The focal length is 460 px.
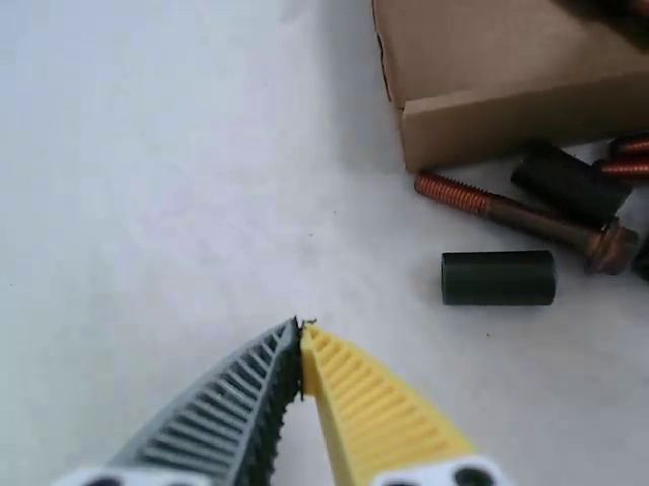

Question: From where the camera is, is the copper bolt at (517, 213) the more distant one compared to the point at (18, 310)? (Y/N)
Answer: N

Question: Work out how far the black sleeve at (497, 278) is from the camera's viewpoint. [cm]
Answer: 15.0

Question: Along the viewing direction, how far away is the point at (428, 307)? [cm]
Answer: 16.4

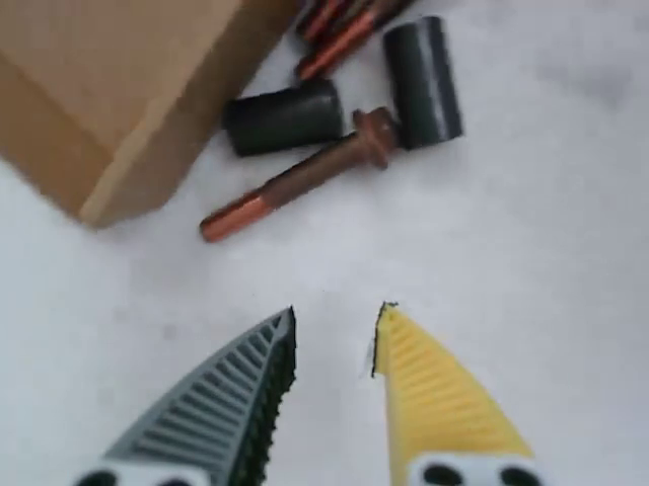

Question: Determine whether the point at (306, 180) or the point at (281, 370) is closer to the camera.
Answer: point at (281, 370)

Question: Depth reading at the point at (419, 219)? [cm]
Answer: 15.8

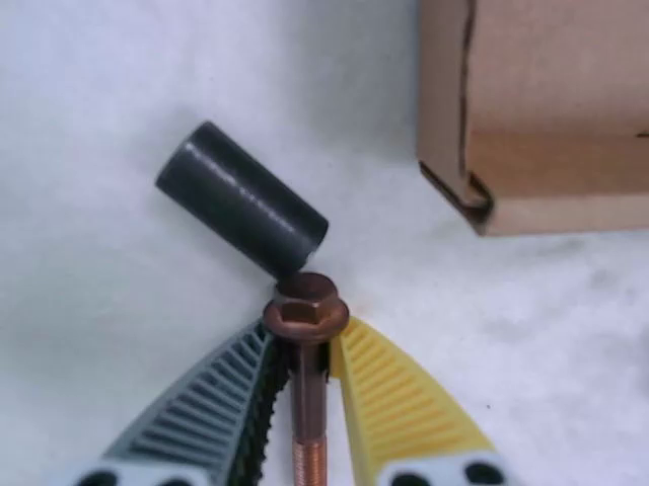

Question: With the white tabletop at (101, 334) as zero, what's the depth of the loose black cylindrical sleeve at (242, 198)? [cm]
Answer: -3.8

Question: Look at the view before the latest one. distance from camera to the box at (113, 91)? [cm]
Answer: 17.0

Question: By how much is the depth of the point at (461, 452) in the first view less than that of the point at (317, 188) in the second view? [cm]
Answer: 8.1

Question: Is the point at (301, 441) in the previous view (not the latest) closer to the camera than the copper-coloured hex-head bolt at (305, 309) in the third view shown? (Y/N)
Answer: N

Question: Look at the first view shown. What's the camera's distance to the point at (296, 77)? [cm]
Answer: 21.8

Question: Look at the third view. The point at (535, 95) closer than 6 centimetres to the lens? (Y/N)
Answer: N

